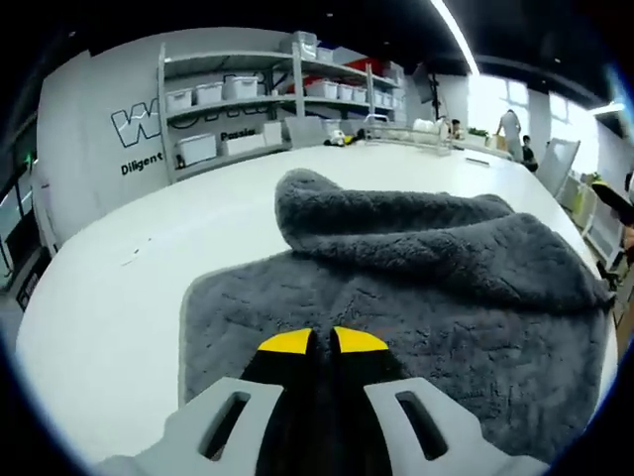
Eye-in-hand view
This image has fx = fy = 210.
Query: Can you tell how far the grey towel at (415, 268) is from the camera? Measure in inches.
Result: 5.1 inches
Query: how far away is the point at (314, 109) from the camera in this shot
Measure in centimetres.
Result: 293.1 centimetres
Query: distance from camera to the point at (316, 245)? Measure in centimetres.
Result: 16.9 centimetres
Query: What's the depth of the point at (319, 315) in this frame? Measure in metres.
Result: 0.123 metres
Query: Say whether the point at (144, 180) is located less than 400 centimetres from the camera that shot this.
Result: yes
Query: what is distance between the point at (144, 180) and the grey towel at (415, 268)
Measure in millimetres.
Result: 2639 millimetres
